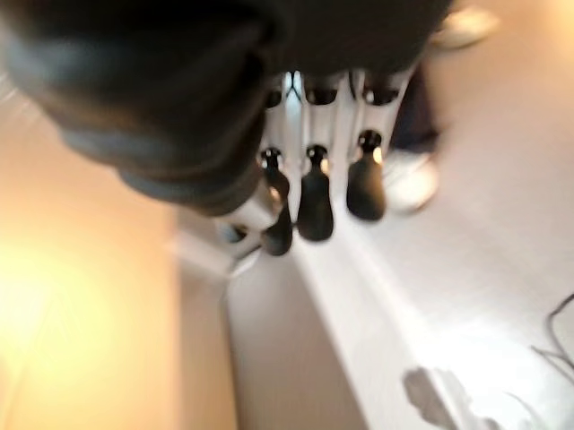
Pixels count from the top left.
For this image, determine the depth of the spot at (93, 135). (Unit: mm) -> 62 millimetres
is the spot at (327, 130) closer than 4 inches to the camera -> nope
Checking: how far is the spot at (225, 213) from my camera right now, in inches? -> 4.0 inches
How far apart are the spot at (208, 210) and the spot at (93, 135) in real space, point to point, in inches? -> 1.6 inches
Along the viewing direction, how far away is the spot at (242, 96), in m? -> 0.065 metres
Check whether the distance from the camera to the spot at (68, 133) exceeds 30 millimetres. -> yep
